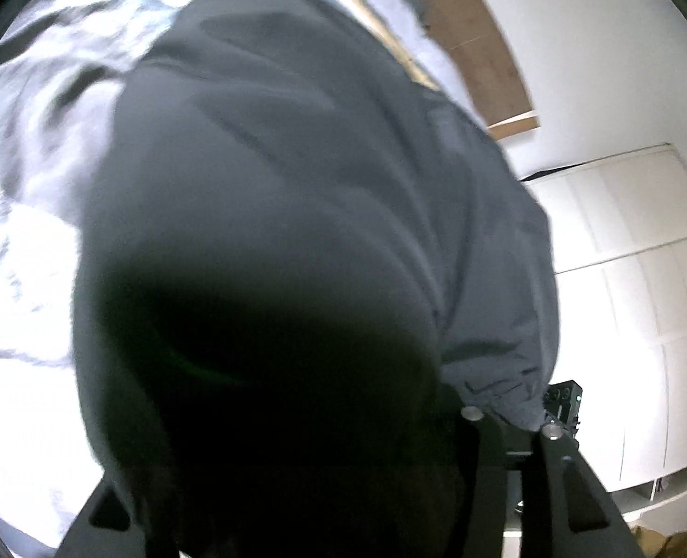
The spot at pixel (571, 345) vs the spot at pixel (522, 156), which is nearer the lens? the spot at pixel (571, 345)
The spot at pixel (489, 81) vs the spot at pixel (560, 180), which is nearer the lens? the spot at pixel (489, 81)
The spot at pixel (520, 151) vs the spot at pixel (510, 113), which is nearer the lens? the spot at pixel (510, 113)
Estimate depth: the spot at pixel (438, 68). around 0.94 metres
